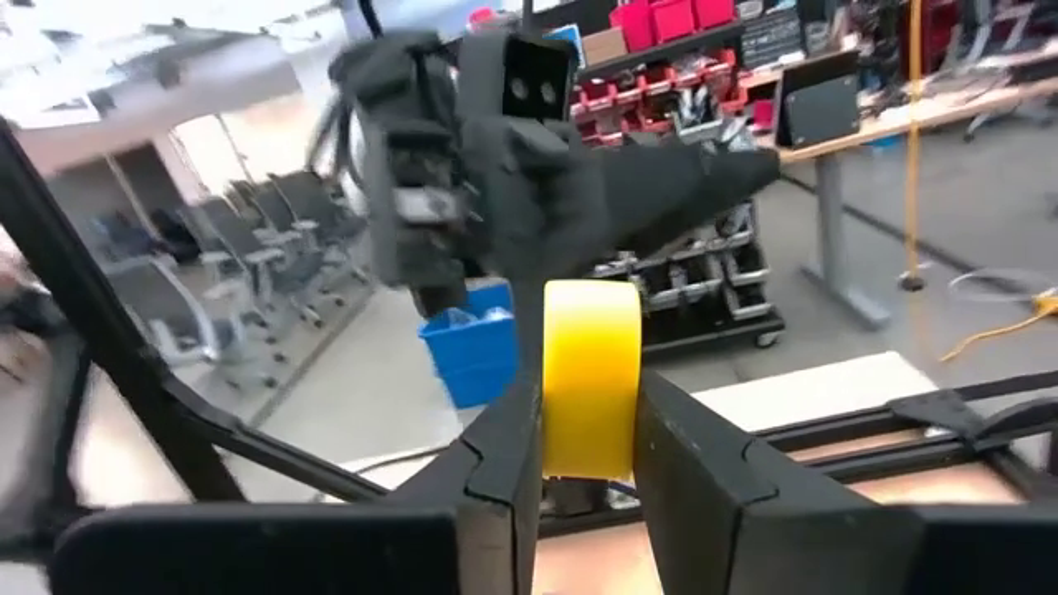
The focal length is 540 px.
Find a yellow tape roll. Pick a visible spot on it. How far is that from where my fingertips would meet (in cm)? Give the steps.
Where the fingertips would meet: pixel (583, 391), depth ≈ 10.9 cm
Yellow tape roll: pixel (590, 379), depth ≈ 9.6 cm
Ahead = object depth − fingertip depth = 9.6 − 10.9 = -1.3 cm
Right of the fingertips ≈ 0.0 cm
Down from the fingertips ≈ -0.4 cm
Total distance = √(ahead² + right² + down²) = √((-1.3)² + 0.0² + (-0.4)²) = 1.4 cm
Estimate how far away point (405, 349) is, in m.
3.233
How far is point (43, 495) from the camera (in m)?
0.595
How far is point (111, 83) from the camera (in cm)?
422.7
